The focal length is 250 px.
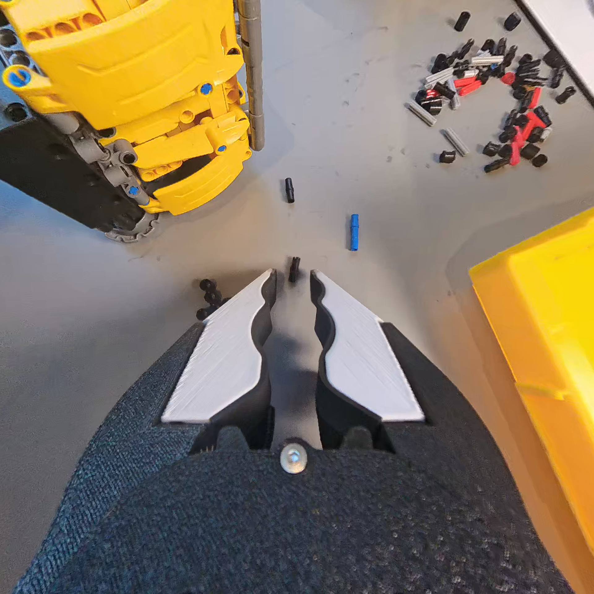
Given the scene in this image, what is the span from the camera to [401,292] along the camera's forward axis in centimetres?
16.1

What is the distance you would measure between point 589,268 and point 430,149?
129mm

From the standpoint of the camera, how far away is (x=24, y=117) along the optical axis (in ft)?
0.245

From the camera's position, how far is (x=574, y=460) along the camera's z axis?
0.108 metres

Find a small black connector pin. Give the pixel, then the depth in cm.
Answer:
(294, 269), 15.7 cm

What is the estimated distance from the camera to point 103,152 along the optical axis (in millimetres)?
95

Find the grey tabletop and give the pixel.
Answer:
(80,305)

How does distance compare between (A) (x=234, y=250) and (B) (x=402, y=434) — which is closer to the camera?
(B) (x=402, y=434)

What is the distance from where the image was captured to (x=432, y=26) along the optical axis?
0.198 metres

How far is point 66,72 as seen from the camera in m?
0.066

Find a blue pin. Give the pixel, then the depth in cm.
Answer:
(354, 232), 16.2 cm

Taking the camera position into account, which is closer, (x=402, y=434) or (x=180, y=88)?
(x=402, y=434)

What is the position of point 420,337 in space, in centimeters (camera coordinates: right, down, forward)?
(7.7, 2.6, 15.6)

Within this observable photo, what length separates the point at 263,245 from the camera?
0.165 meters

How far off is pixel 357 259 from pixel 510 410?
0.128m

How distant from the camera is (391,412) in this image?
65mm

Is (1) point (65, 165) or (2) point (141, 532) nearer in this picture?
(2) point (141, 532)

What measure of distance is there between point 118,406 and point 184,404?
0.017 metres

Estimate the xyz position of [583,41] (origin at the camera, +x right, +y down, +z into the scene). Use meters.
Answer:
(0.220, -0.196, 0.191)
